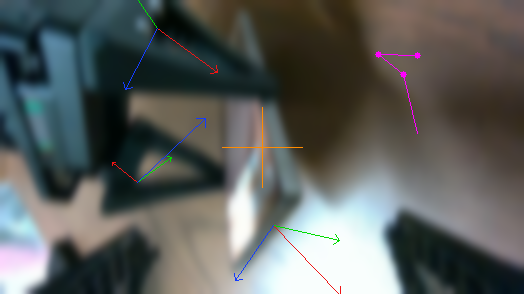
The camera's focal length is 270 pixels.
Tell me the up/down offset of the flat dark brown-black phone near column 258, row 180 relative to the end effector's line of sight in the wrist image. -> 0.4in up
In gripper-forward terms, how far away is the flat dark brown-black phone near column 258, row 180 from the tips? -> 1.1in
